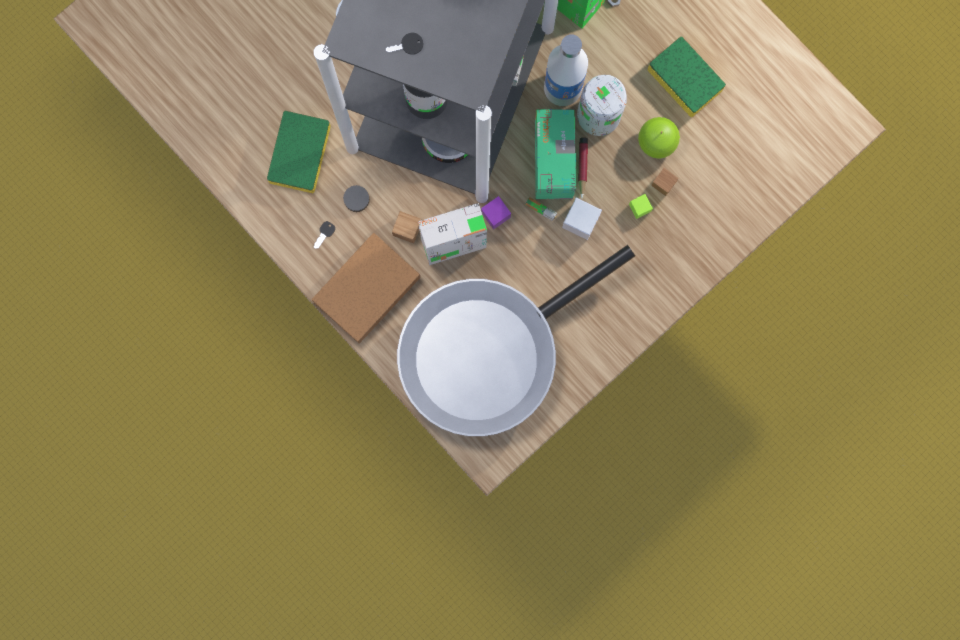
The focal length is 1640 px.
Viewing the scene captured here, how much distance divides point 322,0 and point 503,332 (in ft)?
1.979

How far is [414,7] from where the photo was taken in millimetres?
2057

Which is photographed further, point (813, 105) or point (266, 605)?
point (266, 605)

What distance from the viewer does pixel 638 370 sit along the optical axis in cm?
326.7

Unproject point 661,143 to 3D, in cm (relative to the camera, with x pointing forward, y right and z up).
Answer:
(251.2, 27.8, 27.1)

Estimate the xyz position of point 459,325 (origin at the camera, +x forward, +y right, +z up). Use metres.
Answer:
(2.527, -0.032, -0.008)

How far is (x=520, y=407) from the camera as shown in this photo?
249.9 centimetres

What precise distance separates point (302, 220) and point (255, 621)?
1.003 meters

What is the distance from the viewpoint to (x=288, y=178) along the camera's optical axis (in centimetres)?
253.0

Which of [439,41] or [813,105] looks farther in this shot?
[813,105]

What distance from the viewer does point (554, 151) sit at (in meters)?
2.490

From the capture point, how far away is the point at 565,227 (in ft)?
8.319

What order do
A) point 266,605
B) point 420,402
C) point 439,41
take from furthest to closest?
point 266,605 > point 420,402 > point 439,41

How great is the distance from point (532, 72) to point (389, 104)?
36.0cm

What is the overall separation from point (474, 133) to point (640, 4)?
0.463m

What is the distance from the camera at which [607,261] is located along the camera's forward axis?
2478 mm

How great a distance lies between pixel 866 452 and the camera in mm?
3248
